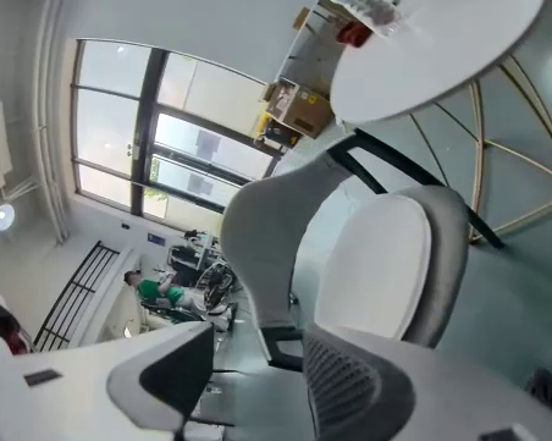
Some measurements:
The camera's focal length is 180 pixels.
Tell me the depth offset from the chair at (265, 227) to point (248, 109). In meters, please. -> 2.16
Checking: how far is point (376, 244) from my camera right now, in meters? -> 0.40
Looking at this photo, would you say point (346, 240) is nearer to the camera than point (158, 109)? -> Yes
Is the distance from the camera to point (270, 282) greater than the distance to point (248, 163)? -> No
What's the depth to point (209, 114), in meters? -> 2.68
